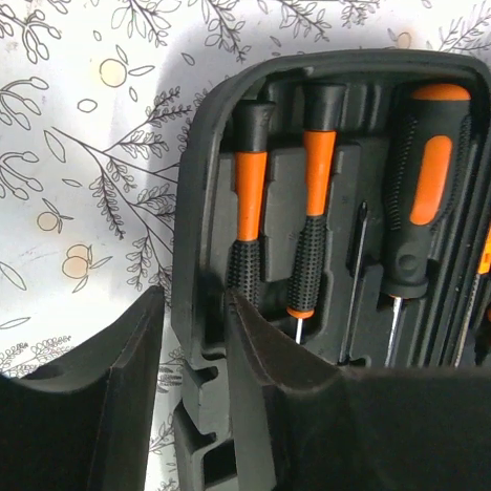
does the tool need to go right to center on the tool case at (445, 331)
Answer in JSON.
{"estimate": true}

What is the depth gap between the gripper fingertips and the tool case at (445, 331), along the approach direction only? Give it in cm. Answer in JSON.
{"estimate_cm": 2.1}

